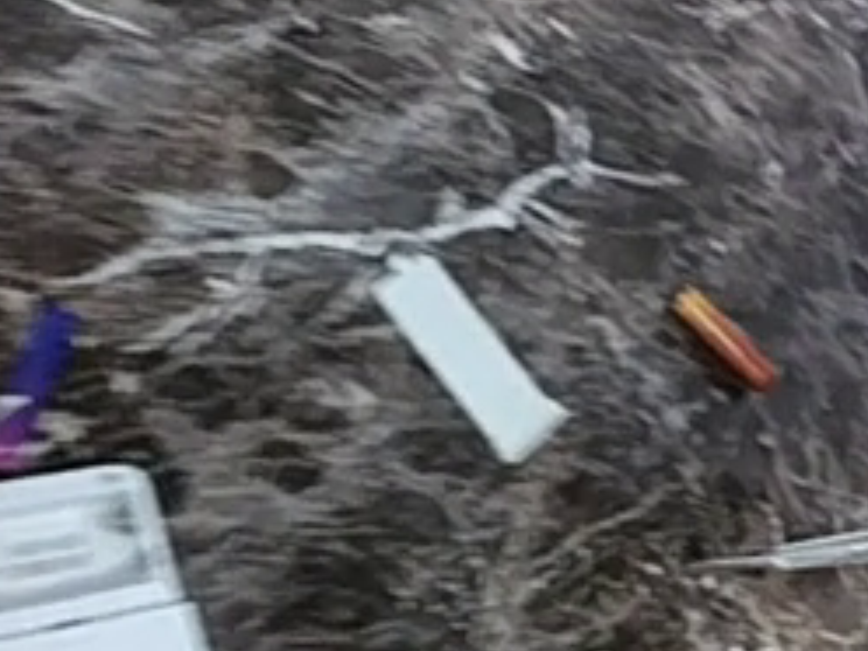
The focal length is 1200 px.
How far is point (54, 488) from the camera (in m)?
0.248
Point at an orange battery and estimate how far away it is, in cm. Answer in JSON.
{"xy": [691, 306], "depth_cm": 38.8}
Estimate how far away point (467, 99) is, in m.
0.384
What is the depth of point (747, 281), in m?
0.421
